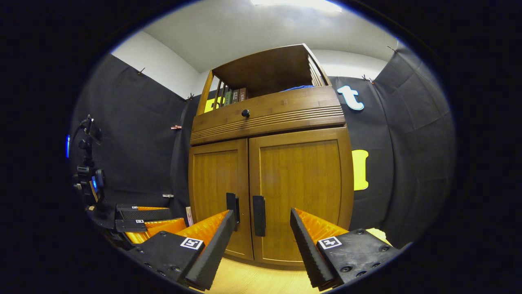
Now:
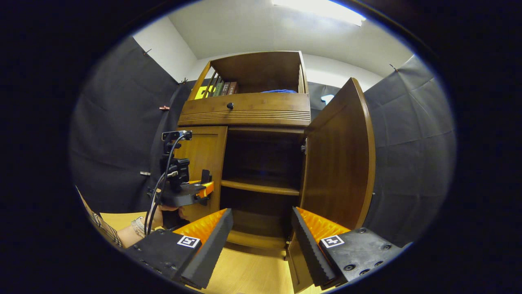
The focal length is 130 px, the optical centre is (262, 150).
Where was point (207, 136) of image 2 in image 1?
[226, 153]
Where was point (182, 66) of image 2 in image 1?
[185, 82]
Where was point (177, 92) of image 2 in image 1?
[186, 109]
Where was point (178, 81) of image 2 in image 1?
[185, 98]
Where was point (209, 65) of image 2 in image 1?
[212, 74]
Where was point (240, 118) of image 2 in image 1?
[260, 126]
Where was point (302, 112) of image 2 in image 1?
[332, 107]
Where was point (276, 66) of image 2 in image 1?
[283, 63]
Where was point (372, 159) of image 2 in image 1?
moved
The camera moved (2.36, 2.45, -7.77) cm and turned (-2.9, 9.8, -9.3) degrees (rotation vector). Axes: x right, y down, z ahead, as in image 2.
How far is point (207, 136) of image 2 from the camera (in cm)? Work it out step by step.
In image 1: (226, 153)
Lens distortion: small
Without the rotation = (226, 153) rotated by (2.9, -9.8, 9.3) degrees = (201, 138)
Disparity in x = 201 - 207 = -6 px, too small to triangulate
Depth ≈ 45.3 cm
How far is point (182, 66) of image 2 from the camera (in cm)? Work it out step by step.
In image 1: (185, 82)
Lens distortion: too large to triangulate
Depth ≈ 127.7 cm
